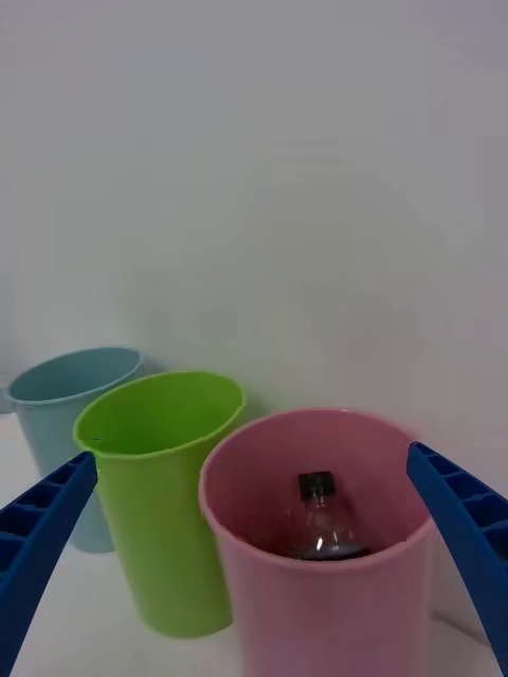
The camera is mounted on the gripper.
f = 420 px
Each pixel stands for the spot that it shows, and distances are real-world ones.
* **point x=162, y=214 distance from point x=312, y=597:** 39.2 centimetres
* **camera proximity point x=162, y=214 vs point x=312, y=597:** point x=312, y=597
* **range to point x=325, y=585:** 21.7 centimetres
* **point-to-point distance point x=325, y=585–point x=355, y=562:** 2.1 centimetres
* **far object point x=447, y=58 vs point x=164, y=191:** point x=164, y=191
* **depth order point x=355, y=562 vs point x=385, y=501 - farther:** point x=385, y=501
